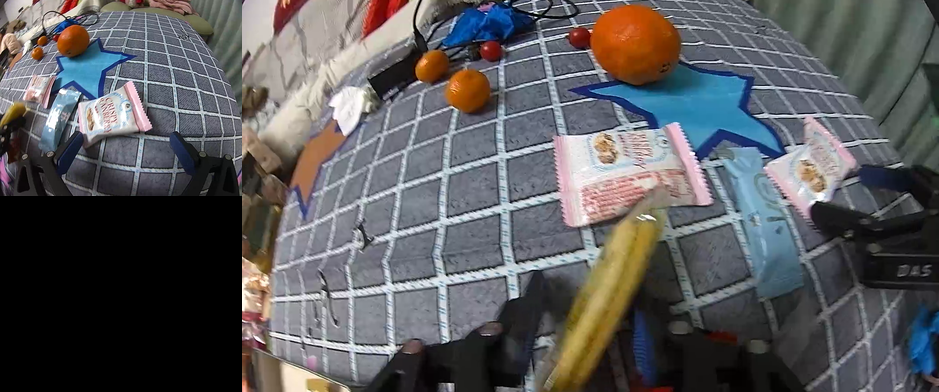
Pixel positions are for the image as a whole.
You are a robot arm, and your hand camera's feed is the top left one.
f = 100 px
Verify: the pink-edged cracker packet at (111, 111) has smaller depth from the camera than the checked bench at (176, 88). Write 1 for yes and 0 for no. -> 1
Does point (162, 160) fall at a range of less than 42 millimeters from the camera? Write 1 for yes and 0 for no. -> 0
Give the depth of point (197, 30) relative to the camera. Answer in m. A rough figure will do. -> 0.54 meters
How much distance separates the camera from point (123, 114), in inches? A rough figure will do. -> 4 inches
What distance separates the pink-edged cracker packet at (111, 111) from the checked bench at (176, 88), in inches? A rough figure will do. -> 4 inches
